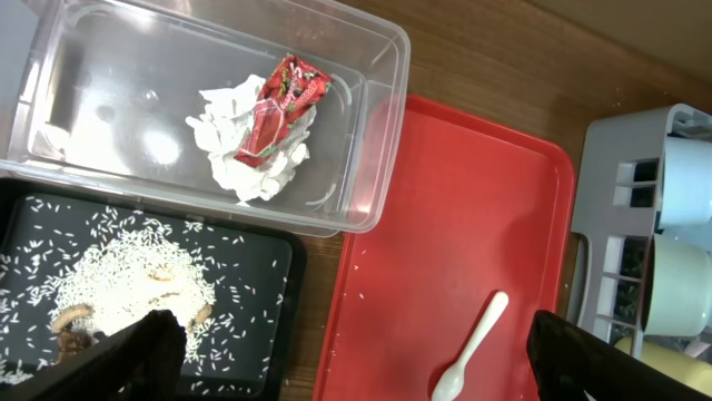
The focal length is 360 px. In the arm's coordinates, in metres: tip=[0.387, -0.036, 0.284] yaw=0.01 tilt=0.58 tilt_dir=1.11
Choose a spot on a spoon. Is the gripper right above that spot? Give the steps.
Spoon: pixel (472, 348)
Going straight down, the gripper lands at: (273, 248)
Error right in the picture ≈ 0.238 m
Error up in the picture ≈ -0.121 m
Picture right, in the arm's axes = (cos(yaw), sin(yaw)) = (cos(0.01), sin(0.01)) = (1.000, 0.010)
Picture up, in the arm's axes = (-sin(yaw), cos(yaw)) = (-0.010, 1.000)
Move = error right × picture right + error up × picture up = 0.238 × (1.000, 0.010) + (-0.121) × (-0.010, 1.000) = (0.239, -0.119) m
New position = tip + move = (0.387, -0.036) + (0.239, -0.119) = (0.626, -0.155) m
Length of the move = √(0.239² + (-0.119)²) = 0.267 m
Lined up (within 0.02 m)? 0.267 ≥ 0.02, so no
